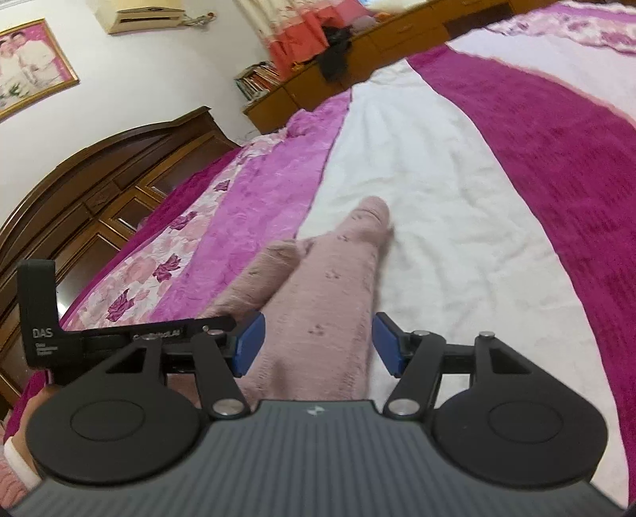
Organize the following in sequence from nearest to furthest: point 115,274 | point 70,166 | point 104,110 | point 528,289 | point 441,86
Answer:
1. point 528,289
2. point 441,86
3. point 115,274
4. point 70,166
5. point 104,110

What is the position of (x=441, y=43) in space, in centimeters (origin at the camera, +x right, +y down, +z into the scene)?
(90.8, -150.4, 162.2)

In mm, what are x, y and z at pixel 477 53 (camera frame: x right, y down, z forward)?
(476, -578, 633)

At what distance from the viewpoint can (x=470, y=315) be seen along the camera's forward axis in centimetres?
18.0

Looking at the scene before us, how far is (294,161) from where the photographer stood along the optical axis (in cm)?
81.2

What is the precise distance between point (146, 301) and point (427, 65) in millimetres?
1146

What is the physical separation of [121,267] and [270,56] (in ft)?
7.706

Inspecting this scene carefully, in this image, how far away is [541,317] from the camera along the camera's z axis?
141 millimetres

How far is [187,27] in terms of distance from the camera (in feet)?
6.561

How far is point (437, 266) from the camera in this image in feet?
0.786

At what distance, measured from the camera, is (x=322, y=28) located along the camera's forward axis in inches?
73.10

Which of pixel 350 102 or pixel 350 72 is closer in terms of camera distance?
pixel 350 102

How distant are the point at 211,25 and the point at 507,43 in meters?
2.751

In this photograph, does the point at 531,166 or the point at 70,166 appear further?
the point at 70,166

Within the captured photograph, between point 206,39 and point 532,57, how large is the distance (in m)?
2.854

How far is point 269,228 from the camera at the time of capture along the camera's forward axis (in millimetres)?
532

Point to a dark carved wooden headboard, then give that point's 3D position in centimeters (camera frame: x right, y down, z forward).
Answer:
[99, 191], at (-97.4, -26.2, 104.2)

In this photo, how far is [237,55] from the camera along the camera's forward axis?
2306 millimetres
